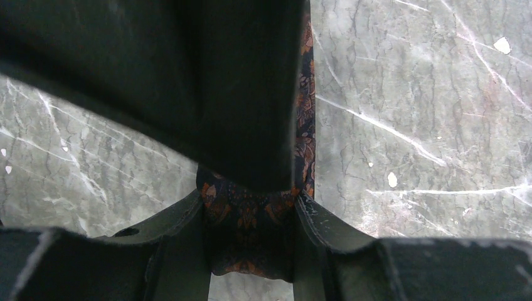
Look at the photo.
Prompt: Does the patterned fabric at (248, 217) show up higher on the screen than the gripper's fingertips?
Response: no

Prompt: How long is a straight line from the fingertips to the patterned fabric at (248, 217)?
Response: 3.1 cm

